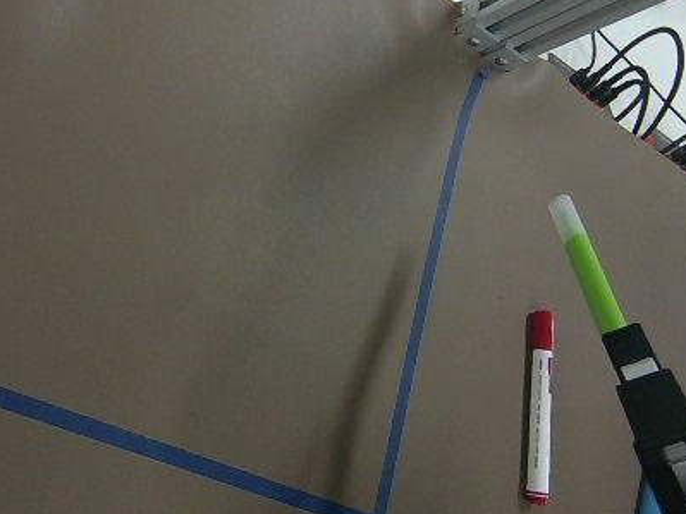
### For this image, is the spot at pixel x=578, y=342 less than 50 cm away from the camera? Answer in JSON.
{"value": false}

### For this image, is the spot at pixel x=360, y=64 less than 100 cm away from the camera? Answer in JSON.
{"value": true}

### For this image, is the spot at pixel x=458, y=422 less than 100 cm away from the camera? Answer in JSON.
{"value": true}

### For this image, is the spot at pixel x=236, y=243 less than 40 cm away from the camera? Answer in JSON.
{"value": false}

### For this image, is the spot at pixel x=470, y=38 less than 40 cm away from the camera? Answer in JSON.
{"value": false}

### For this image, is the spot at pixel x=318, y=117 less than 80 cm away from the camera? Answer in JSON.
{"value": true}

